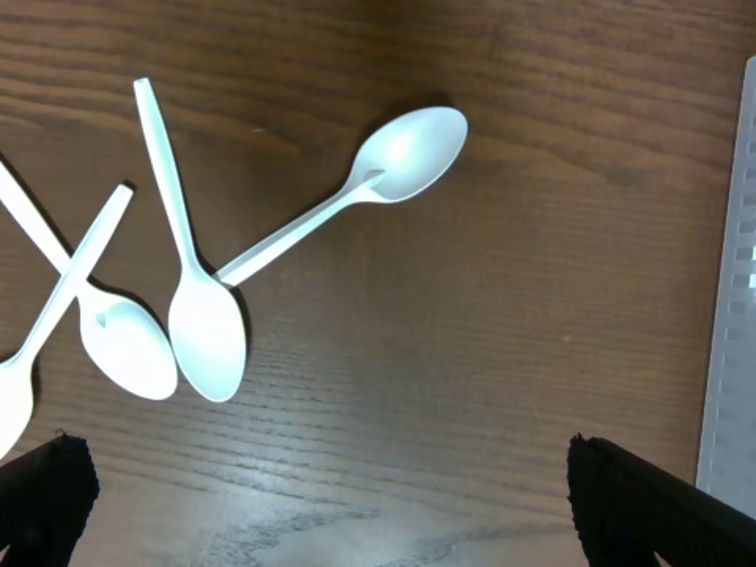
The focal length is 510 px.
<question>remaining gripper advance to the white utensil located at 203,317?</question>
<answer>154 millimetres.</answer>
<question>Operator question: is the white utensil located at 203,317 to the gripper's left in this view?</question>
<answer>Yes.</answer>
